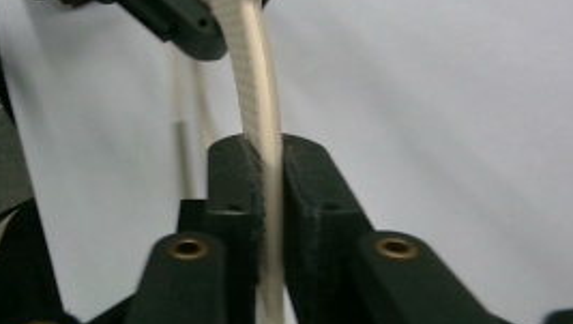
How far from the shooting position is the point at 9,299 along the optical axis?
0.317 m

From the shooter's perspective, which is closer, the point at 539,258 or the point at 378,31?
the point at 539,258

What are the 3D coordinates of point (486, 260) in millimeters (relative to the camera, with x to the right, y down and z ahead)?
(80, 40, 205)

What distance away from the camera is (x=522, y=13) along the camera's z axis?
0.285 m

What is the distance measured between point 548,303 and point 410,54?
0.145 meters

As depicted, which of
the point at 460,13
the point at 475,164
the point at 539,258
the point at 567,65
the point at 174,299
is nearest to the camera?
the point at 174,299

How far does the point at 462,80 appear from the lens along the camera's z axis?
0.261 meters

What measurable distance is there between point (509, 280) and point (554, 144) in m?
0.073

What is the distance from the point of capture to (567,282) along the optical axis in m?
0.198

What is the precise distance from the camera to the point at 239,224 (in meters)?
0.077

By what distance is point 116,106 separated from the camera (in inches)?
11.03

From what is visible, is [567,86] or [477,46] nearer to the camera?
[567,86]

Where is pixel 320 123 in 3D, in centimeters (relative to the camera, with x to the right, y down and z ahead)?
(1.7, -2.1, 25.5)

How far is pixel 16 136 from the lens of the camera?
3.732 ft

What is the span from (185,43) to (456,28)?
0.618ft

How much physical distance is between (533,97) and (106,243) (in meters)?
0.226

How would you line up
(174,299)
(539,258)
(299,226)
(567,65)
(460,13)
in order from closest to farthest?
(174,299), (299,226), (539,258), (567,65), (460,13)

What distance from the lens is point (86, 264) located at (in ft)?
0.723

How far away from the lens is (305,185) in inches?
3.39

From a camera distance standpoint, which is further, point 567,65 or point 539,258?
point 567,65

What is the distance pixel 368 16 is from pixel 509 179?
133mm

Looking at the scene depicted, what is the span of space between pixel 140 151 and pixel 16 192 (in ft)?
3.165

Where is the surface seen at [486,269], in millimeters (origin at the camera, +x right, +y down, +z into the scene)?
(80, 43, 203)
